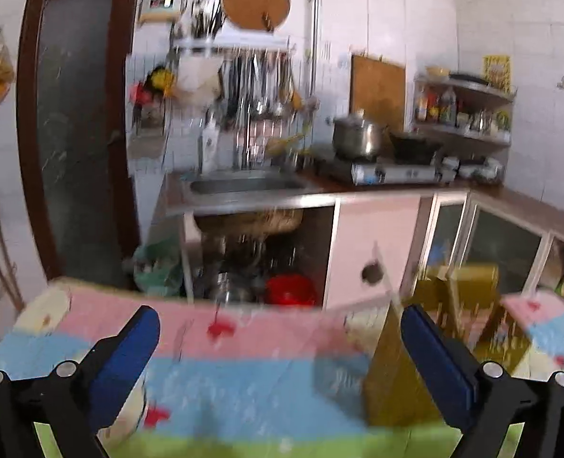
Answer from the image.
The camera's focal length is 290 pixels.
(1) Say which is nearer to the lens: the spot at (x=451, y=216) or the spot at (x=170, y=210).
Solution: the spot at (x=170, y=210)
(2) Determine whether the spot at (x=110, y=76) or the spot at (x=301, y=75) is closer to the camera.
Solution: The spot at (x=110, y=76) sits closer.
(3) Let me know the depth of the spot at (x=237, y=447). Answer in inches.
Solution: I'd estimate 9.2 in.
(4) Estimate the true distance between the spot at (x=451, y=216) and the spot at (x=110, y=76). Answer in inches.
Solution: Roughly 75.2 in.
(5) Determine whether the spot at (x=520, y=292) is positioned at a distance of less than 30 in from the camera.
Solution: No
